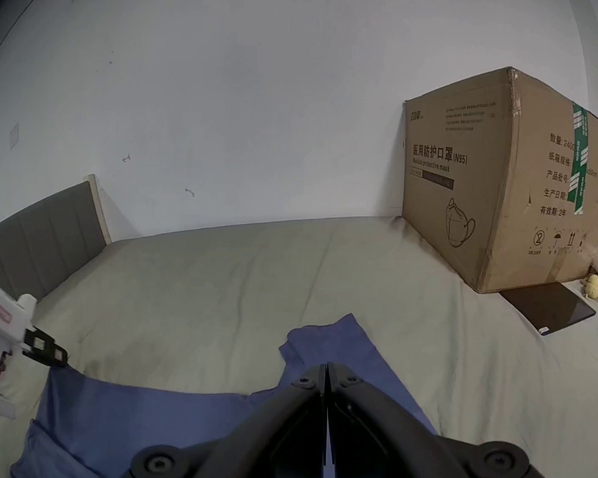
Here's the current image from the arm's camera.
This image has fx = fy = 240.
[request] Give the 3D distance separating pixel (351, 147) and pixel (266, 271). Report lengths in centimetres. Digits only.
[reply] 61.2
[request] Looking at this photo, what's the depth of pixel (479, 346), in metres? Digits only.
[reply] 0.294
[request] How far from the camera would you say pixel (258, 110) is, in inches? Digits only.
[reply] 34.0
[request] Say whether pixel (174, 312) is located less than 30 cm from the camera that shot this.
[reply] No
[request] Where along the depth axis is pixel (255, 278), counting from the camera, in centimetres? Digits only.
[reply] 58.0
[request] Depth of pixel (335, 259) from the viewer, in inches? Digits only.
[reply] 25.1
